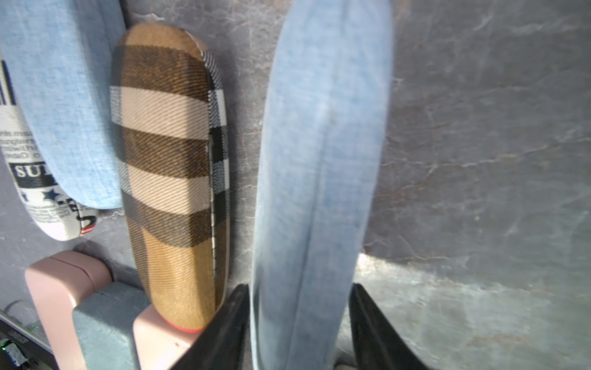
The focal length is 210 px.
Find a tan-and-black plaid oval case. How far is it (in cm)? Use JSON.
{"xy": [169, 160], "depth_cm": 8.9}
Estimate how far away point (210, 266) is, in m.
0.11
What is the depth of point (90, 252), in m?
0.20
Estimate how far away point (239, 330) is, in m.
0.08
